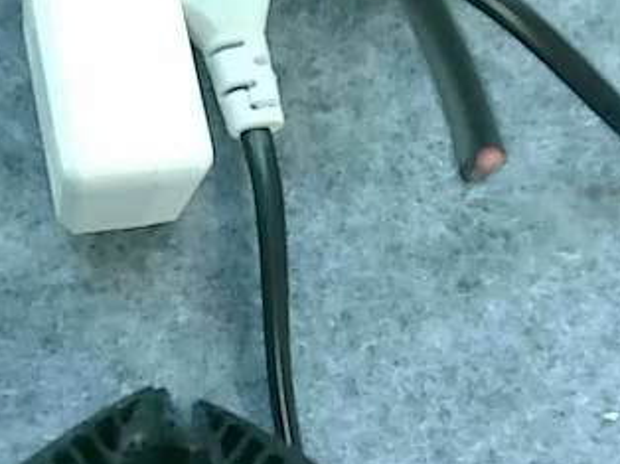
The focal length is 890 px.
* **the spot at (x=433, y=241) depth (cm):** 15.6
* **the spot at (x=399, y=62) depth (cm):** 16.1
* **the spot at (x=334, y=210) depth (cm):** 15.3
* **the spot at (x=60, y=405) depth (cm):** 13.7
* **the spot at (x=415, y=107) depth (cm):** 16.0
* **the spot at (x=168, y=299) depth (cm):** 14.2
